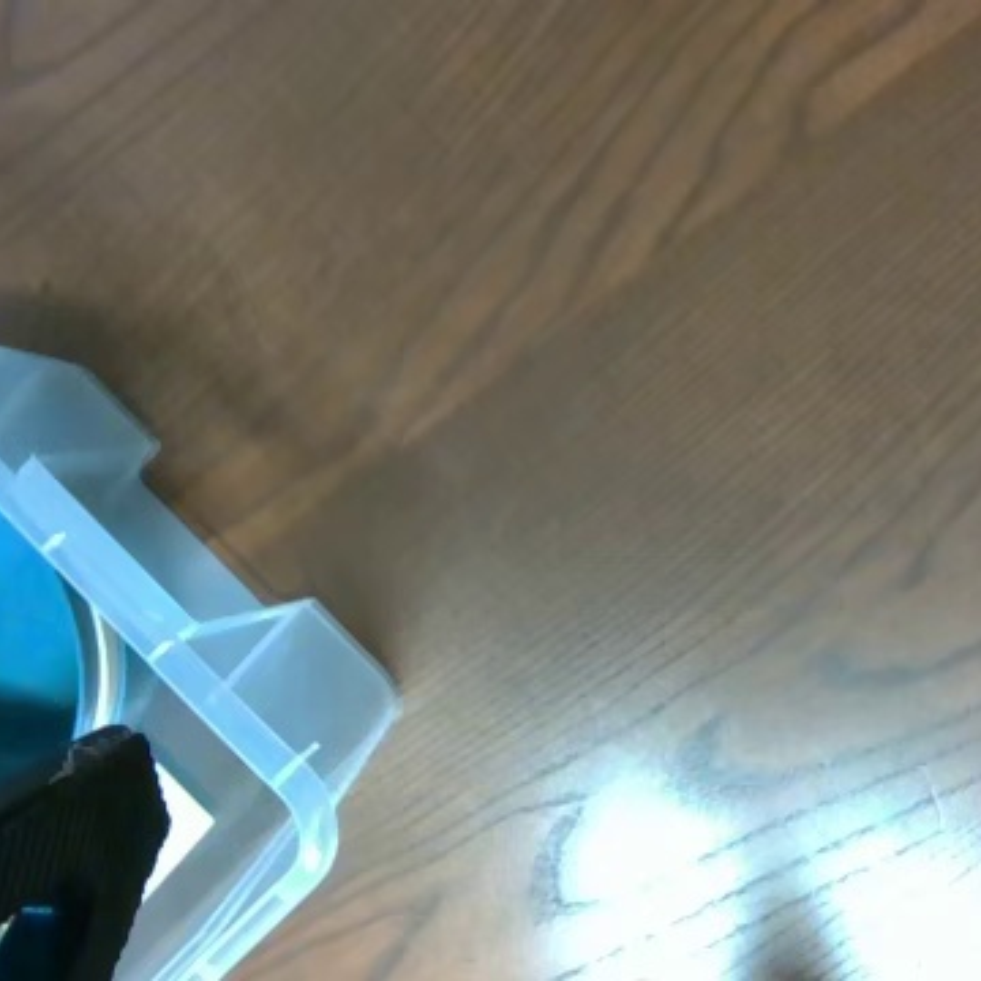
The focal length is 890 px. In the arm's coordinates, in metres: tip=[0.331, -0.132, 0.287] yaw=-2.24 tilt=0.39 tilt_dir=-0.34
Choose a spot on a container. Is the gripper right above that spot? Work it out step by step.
Container: pixel (260, 698)
Spot straight below the gripper: (665, 529)
Offset right in the image ≈ -0.141 m
Offset up in the image ≈ -0.054 m
Image right, in the arm's axes = (cos(yaw), sin(yaw)) = (cos(-2.24), sin(-2.24)) = (-0.620, -0.784)
Image up, in the arm's axes = (-sin(yaw), cos(yaw)) = (0.784, -0.620)
Move = offset right * image right + offset up * image up = -0.141 * (-0.620, -0.784) + (-0.054) * (0.784, -0.620) = (0.045, 0.144) m
Goal = tip + move = (0.331, -0.132) + (0.045, 0.144) = (0.376, 0.012) m
Distance to move = sqrt(0.045^2 + 0.144^2) = 0.151 m
Lined up (within 0.02 m)? 0.151 >= 0.02, so no
